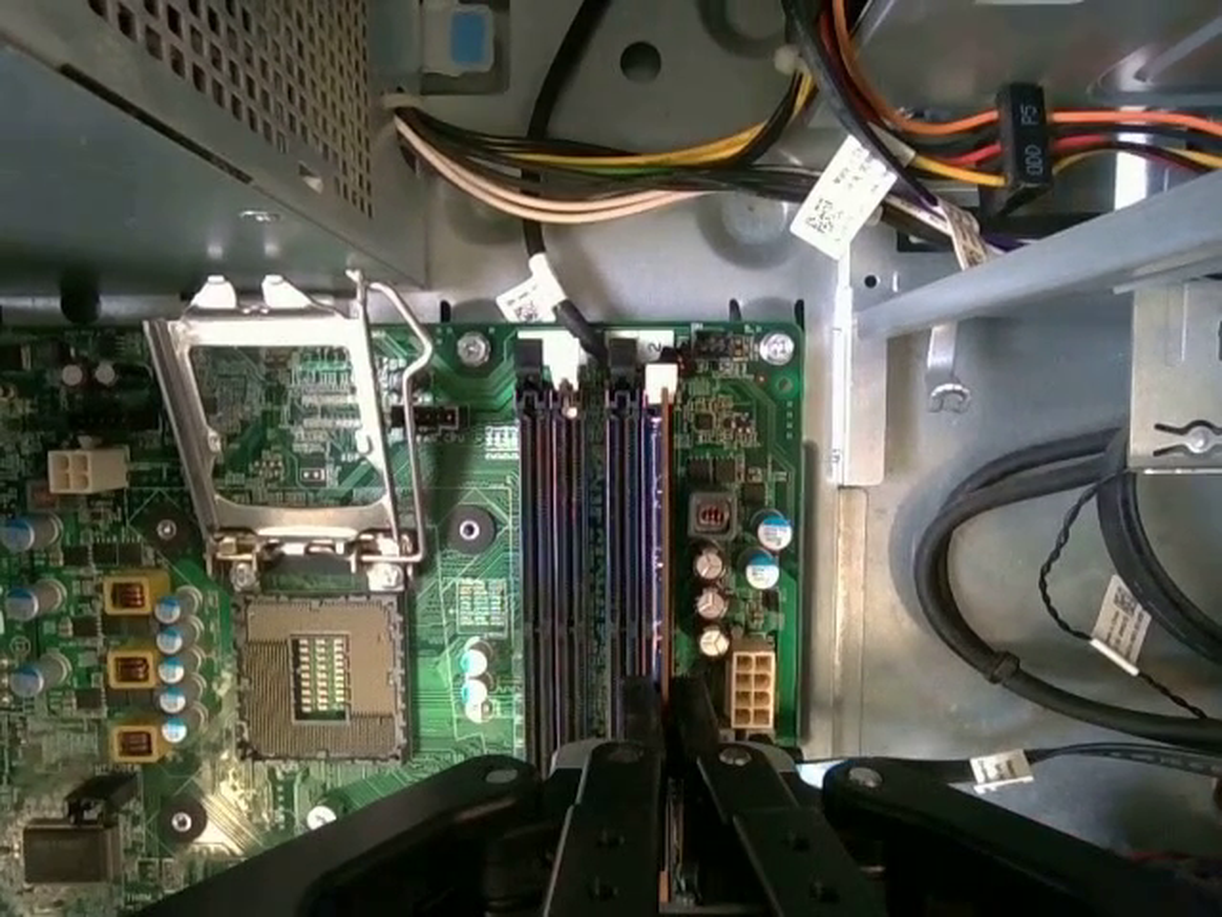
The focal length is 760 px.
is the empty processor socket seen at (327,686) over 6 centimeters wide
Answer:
No
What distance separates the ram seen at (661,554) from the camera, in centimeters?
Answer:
16.5 centimeters
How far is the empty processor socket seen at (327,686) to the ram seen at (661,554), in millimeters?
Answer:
92 millimeters
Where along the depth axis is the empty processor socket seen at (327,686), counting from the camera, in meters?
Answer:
0.187 meters
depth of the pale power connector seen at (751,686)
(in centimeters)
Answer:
17.6 centimeters
